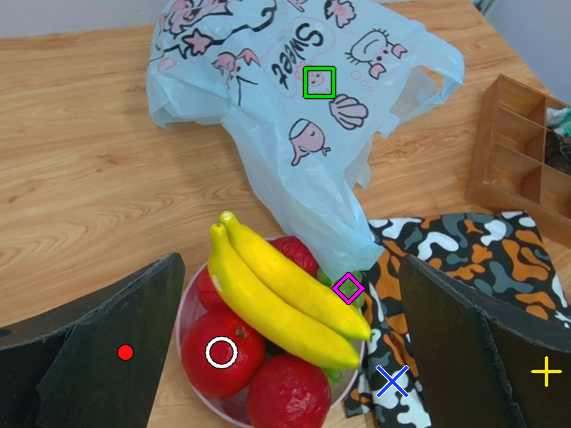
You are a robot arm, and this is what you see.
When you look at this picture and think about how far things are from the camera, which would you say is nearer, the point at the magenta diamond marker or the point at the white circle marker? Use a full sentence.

Of the two, the point at the magenta diamond marker and the point at the white circle marker, the one nearest the camera is the point at the white circle marker.

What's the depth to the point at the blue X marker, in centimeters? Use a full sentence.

The camera is separated from the point at the blue X marker by 39.5 centimeters.

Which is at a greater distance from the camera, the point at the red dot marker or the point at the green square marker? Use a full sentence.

Comparing how far the point at the red dot marker and the point at the green square marker are from the camera, the farther is the point at the green square marker.

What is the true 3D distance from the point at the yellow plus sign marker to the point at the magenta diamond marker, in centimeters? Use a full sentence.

The actual distance between the point at the yellow plus sign marker and the point at the magenta diamond marker is close to 34.9 centimeters.

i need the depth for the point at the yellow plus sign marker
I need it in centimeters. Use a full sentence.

The point at the yellow plus sign marker has a depth from the camera of 6.3 centimeters.

